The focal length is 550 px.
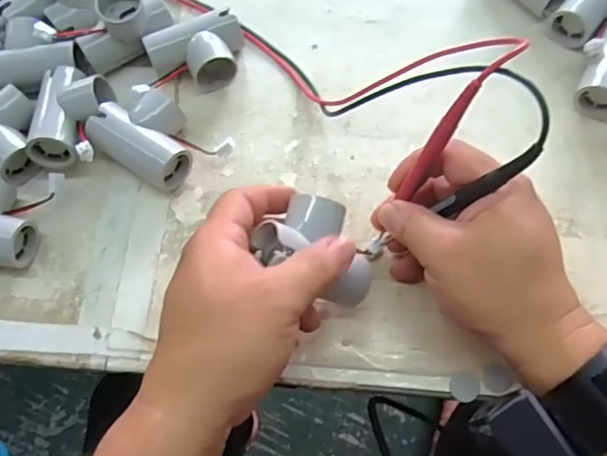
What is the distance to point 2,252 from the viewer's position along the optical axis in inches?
14.16

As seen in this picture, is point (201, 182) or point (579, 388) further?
point (201, 182)

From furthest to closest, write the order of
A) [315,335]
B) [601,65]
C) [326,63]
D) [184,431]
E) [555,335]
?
[326,63], [601,65], [315,335], [555,335], [184,431]

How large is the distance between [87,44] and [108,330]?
0.219m

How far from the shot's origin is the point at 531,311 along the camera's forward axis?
0.916ft

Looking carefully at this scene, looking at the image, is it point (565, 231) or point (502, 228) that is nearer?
point (502, 228)

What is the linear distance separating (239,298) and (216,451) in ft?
0.253

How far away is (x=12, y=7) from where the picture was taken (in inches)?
17.21

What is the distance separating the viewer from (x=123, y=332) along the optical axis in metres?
0.366

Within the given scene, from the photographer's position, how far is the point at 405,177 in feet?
1.104

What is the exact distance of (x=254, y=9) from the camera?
0.461 m

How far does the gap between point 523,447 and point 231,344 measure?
0.145 metres

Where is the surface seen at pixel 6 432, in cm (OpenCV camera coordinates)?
(-56.9, 39.2, 106.3)

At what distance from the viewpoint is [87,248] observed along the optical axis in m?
0.388

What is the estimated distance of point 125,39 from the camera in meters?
0.424

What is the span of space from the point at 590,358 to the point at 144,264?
274 millimetres

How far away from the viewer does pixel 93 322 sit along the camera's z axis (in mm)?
367

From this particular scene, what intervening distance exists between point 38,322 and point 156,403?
16.2 centimetres

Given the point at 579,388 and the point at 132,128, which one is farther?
the point at 132,128

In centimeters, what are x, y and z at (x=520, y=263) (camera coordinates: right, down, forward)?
(10.9, 1.8, 27.9)

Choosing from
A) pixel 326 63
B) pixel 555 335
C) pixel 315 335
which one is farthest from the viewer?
pixel 326 63

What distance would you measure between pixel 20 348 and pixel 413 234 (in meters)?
0.265

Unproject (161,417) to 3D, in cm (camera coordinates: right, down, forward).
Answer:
(-6.4, 8.5, 25.0)
